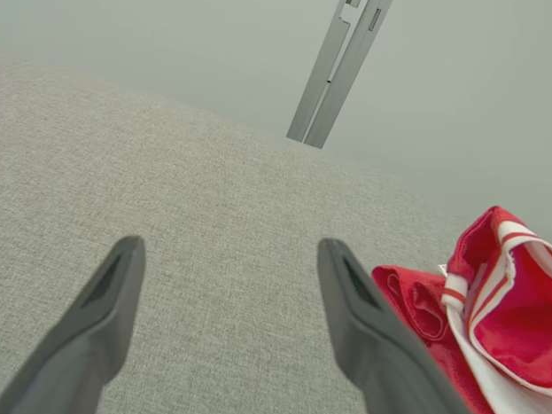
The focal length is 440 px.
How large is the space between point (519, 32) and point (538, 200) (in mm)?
335

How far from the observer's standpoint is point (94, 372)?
0.231 feet

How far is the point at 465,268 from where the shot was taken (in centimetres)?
24.9

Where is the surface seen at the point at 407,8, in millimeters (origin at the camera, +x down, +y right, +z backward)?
(-319, 208, -735)

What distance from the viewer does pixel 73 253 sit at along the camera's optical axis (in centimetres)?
23.2

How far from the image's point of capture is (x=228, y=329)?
231mm

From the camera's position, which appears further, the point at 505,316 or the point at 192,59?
the point at 192,59

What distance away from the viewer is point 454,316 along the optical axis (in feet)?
0.80

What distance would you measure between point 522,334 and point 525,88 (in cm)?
67.4

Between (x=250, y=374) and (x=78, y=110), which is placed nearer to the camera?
(x=250, y=374)

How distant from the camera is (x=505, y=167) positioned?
34.41 inches

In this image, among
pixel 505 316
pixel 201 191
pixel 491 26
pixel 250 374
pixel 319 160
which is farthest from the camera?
pixel 491 26

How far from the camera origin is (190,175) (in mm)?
339

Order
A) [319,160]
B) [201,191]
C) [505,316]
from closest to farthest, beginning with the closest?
1. [505,316]
2. [201,191]
3. [319,160]

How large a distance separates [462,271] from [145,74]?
0.69m

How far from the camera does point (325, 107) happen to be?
82.1 centimetres

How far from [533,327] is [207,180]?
9.27 inches

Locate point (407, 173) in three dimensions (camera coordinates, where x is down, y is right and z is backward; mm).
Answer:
(-65, 252, -882)

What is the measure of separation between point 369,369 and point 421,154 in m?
0.83

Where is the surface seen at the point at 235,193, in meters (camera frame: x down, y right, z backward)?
(-0.011, -0.032, -0.340)

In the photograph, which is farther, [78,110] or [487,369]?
[78,110]

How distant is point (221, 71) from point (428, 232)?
524 mm

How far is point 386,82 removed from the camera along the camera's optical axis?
0.80 meters
